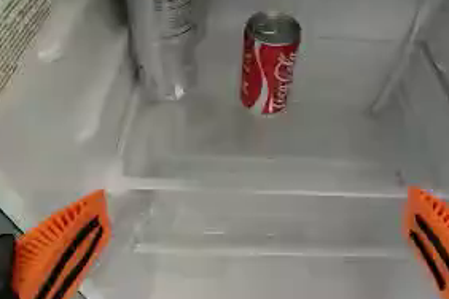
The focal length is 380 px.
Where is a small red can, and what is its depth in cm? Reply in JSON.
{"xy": [271, 37], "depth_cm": 36.4}
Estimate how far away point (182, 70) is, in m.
0.41
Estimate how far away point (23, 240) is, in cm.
13.6
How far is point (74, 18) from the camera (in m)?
0.26
